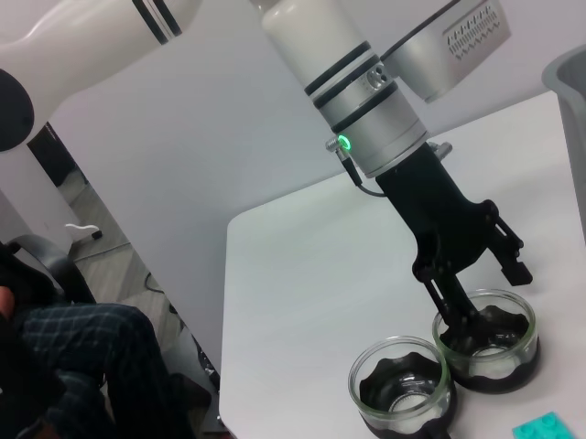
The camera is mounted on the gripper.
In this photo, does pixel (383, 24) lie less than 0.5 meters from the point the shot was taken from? no
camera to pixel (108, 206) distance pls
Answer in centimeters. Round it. approx. 82 centimeters
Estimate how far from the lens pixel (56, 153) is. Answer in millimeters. approx. 3784 millimeters
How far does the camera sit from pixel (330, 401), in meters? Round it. approx. 0.48 meters
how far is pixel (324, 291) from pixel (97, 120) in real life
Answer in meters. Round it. approx. 0.40 meters
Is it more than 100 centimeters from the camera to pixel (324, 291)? no
